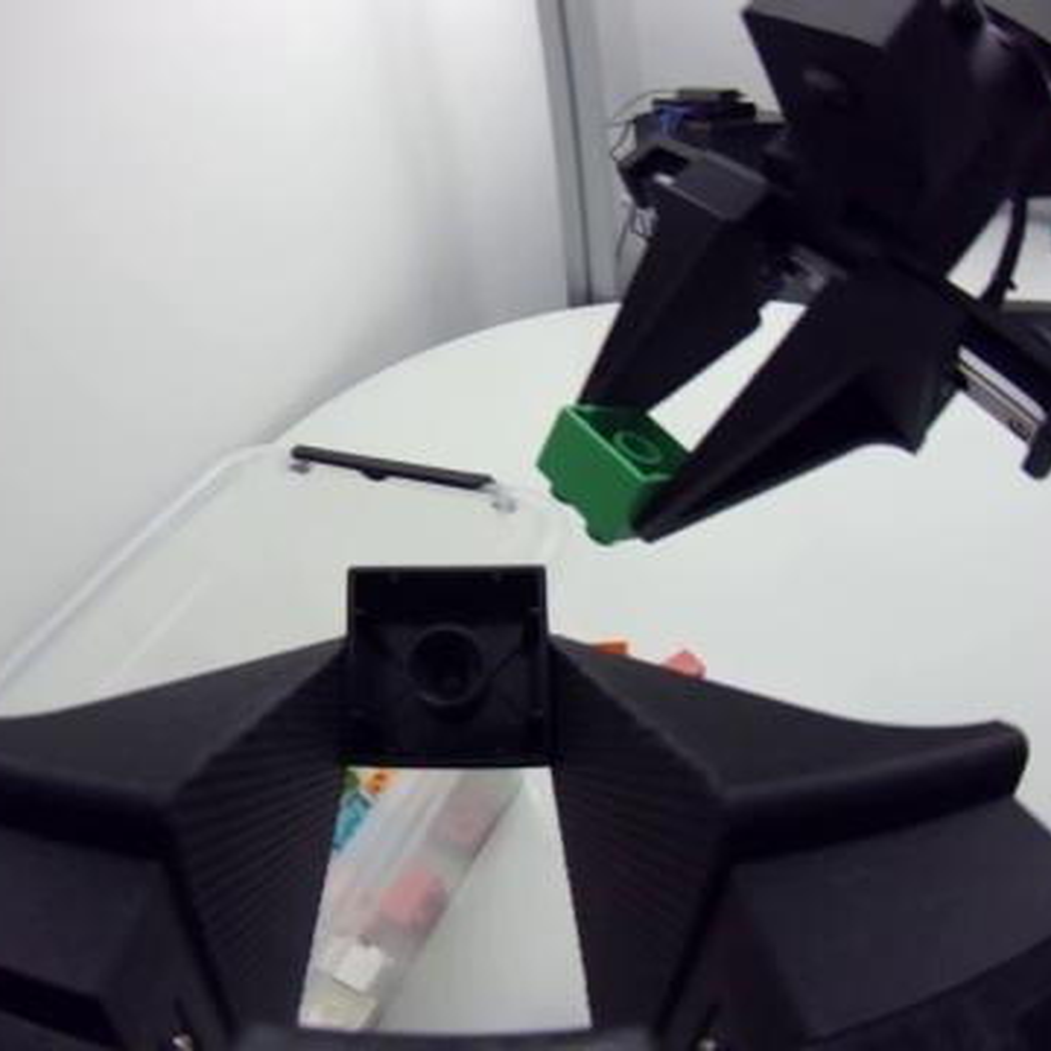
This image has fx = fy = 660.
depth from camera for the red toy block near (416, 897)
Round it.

0.24 metres

